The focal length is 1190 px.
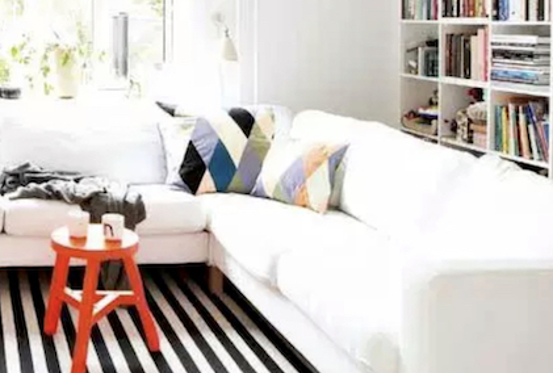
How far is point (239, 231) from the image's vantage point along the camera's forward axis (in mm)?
4638

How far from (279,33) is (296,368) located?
286cm

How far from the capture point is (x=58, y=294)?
14.2ft

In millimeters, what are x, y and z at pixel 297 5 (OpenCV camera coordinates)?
(115, -994, 6551)

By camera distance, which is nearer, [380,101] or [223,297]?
[223,297]

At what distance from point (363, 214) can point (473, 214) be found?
1088 mm

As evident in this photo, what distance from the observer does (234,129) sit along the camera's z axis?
18.2 ft

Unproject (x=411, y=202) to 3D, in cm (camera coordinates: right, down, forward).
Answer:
(48, 6, 434)

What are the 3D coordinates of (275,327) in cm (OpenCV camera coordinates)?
(-1, 50, 426)

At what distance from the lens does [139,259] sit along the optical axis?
16.9 ft

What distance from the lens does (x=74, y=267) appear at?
5.53 metres

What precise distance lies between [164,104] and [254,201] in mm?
1104

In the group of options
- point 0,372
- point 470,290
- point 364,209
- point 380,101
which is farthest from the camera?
point 380,101

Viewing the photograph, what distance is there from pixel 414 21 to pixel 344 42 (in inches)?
17.5

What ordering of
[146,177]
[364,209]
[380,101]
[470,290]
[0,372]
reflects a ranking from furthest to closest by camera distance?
[380,101]
[146,177]
[364,209]
[0,372]
[470,290]

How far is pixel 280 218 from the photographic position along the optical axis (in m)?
4.76

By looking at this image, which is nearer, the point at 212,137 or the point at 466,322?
the point at 466,322

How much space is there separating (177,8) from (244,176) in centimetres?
158

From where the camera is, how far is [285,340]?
4.42 meters

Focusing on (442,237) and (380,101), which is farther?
(380,101)

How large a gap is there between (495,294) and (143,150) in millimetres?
3198

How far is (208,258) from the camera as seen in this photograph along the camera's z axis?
5214mm

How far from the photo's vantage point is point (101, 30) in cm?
653
